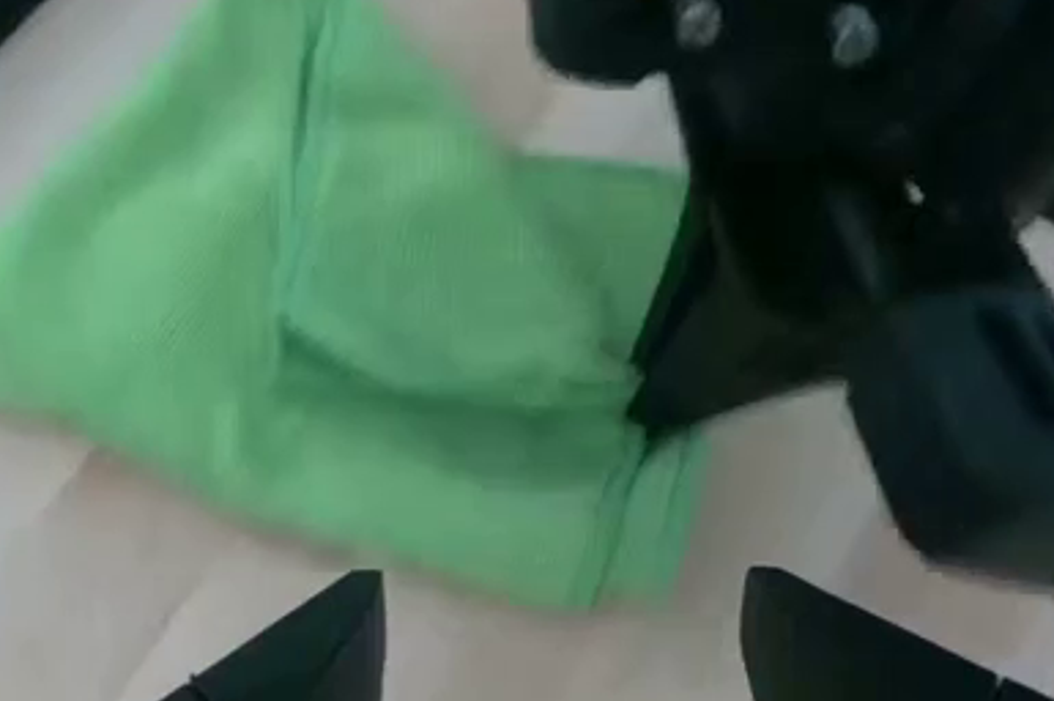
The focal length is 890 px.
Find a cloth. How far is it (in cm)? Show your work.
Pixel: (302, 291)
Edge pixels: (267, 522), (455, 93)
Size in pixels = √((455 - 267)² + (522 - 93)²) = 468 px
True size ≈ 13.5 cm
Distance = focal length · true size / size in pixels = 890 · 13.5 / 468 = 25.7 cm
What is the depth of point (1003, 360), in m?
0.099
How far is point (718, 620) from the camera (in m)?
0.230
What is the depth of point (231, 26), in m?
0.252
